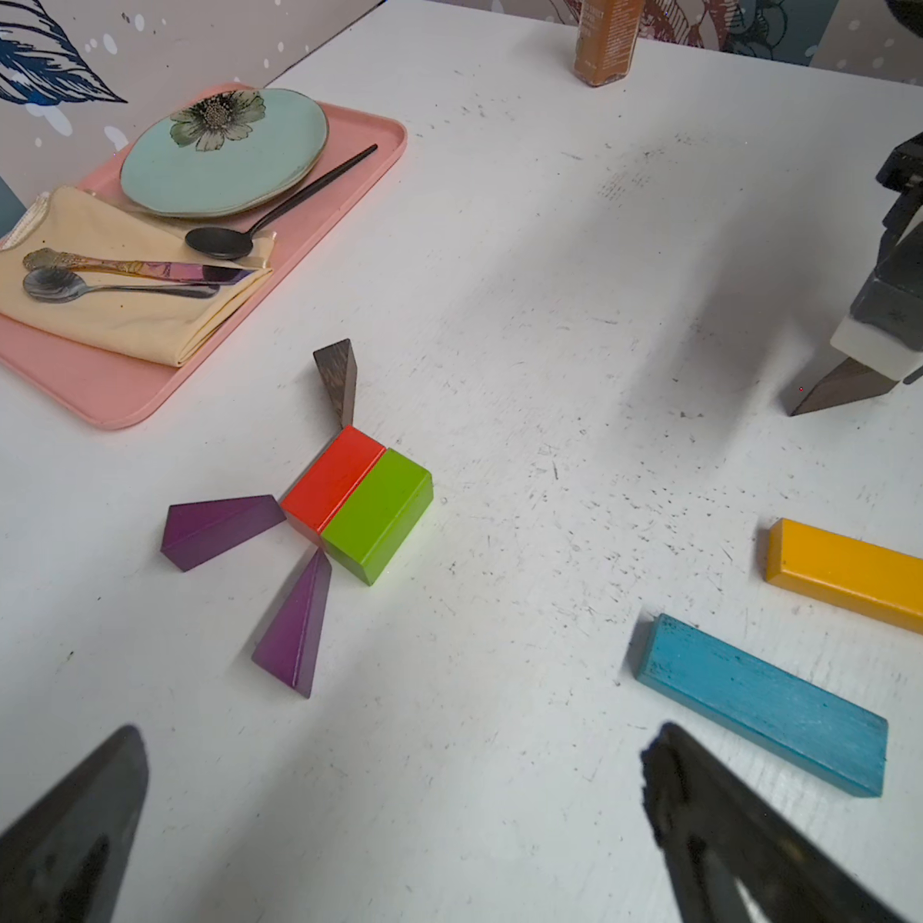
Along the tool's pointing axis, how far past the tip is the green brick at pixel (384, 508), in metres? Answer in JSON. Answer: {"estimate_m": 0.168}
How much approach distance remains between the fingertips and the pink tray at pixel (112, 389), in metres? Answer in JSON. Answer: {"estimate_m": 0.290}
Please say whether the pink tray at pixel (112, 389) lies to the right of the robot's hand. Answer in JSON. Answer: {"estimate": false}
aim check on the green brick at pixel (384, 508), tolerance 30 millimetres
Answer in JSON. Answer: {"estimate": false}
